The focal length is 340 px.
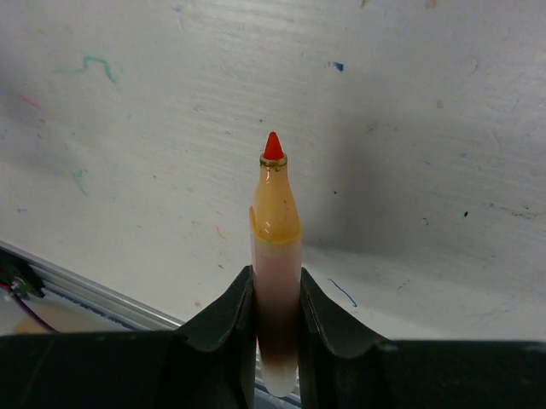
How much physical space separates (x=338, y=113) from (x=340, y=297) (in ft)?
0.340

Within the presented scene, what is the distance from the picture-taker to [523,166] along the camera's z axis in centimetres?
9.7

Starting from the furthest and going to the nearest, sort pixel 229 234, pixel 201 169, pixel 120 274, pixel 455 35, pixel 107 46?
pixel 120 274 > pixel 229 234 > pixel 201 169 > pixel 107 46 > pixel 455 35

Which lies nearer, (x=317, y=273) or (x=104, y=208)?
(x=317, y=273)

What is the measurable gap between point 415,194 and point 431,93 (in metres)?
0.037

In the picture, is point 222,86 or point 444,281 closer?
point 222,86

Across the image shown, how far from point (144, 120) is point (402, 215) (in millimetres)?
114

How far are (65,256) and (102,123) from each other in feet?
0.640

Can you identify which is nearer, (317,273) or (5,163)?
(317,273)

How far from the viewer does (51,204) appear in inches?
9.34

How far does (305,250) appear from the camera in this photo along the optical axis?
16.2 centimetres

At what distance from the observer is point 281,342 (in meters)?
0.111

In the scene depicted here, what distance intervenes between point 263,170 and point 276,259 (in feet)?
0.083

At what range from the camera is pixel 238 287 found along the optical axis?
0.369 feet

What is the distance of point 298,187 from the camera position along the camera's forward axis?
0.136 m

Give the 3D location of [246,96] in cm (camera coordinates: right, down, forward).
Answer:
(-1.1, -4.0, 11.7)

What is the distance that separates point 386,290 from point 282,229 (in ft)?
0.291

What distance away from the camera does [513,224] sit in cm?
11.1

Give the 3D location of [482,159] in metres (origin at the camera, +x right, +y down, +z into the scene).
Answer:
(0.061, -0.015, 0.100)

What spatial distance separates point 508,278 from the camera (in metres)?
0.126

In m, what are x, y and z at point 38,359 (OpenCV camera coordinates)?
(-0.026, 0.016, 0.035)

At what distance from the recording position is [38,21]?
0.130 m

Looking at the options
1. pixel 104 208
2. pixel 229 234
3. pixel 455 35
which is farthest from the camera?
pixel 104 208
